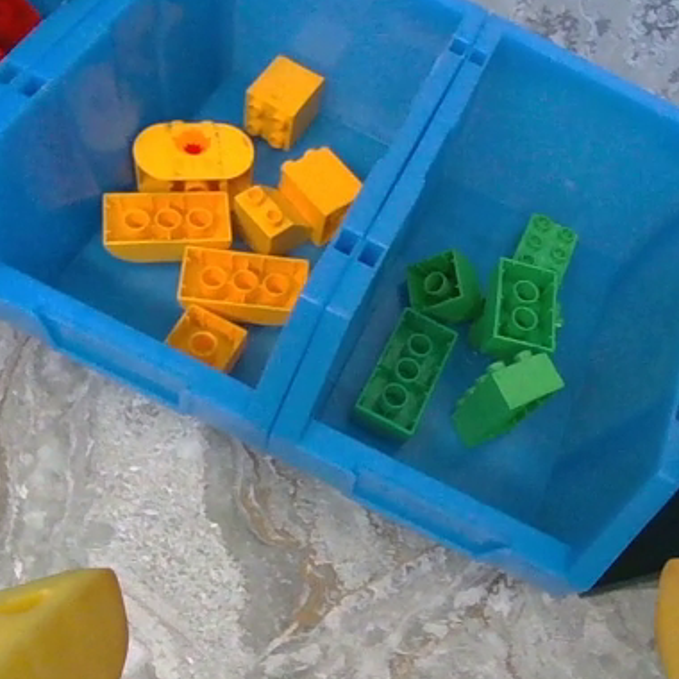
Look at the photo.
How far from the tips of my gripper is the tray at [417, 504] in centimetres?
Around 21 cm, I'd say.
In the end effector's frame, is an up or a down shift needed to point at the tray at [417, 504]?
It's down in the gripper's frame.
